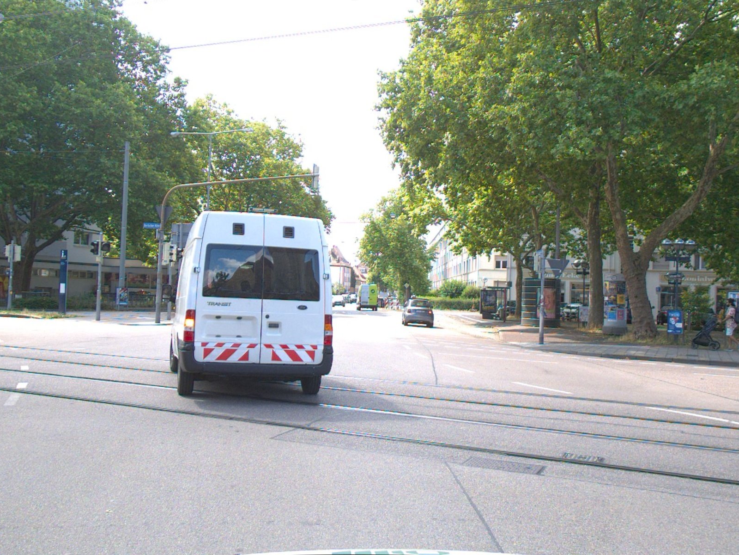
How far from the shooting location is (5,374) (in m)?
11.3

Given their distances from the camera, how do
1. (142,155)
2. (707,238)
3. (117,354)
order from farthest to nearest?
(142,155), (707,238), (117,354)

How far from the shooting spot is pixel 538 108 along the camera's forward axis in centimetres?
2535

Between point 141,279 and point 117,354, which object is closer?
point 117,354

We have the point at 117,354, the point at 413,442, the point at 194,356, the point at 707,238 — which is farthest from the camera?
the point at 707,238

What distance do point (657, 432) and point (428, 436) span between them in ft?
8.44

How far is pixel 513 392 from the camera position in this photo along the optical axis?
37.3ft

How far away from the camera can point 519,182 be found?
44.8 meters

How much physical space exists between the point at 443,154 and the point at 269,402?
1000 inches

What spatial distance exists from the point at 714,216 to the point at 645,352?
58.6 ft

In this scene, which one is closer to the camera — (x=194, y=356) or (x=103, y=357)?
(x=194, y=356)

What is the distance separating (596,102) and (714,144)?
9.67 metres

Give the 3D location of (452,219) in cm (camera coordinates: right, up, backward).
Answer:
(608, 407, -5493)

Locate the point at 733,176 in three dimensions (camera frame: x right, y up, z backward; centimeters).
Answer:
(1742, 459, -3616)

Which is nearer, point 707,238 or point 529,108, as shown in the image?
point 529,108

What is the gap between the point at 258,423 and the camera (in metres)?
8.13

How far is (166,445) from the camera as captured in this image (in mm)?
6910

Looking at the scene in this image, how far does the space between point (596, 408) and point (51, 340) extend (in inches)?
539

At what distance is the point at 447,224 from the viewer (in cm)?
5924

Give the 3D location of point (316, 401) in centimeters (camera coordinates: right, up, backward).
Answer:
(-68, -150, -949)

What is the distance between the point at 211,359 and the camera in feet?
29.1

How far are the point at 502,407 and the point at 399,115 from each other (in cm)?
2148

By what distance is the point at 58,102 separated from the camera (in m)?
41.4
